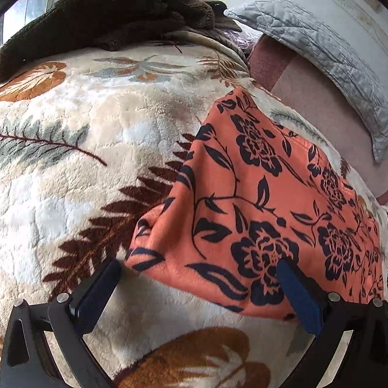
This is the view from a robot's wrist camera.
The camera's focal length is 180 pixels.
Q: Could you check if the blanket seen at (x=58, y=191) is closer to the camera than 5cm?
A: No.
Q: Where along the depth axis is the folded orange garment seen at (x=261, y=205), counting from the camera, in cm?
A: That's 15.1cm.
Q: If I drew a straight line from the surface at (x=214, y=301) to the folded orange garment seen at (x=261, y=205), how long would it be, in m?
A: Best guess: 0.089m.
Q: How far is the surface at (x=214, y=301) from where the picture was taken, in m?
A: Estimated at 0.101m.
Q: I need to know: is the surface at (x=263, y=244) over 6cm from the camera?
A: Yes.
